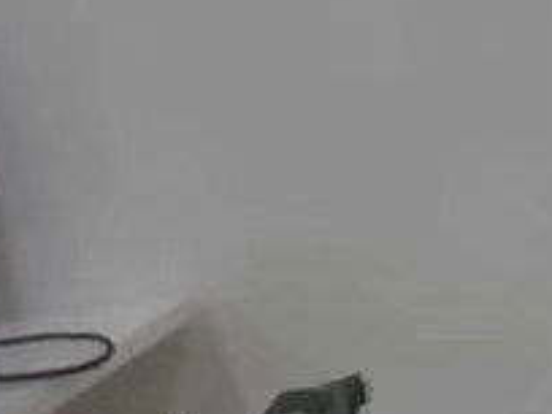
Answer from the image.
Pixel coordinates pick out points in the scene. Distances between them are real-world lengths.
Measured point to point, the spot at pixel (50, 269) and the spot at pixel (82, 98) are 13.5 cm apart.
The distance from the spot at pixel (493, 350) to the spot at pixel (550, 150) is 15.5 cm.
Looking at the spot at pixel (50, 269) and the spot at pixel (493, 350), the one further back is the spot at pixel (50, 269).
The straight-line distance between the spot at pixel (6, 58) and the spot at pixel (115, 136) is 10.3 cm.
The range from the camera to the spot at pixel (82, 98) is 73.1 cm.
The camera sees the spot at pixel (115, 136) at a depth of 72.6 cm.
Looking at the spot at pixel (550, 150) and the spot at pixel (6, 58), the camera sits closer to the spot at pixel (550, 150).
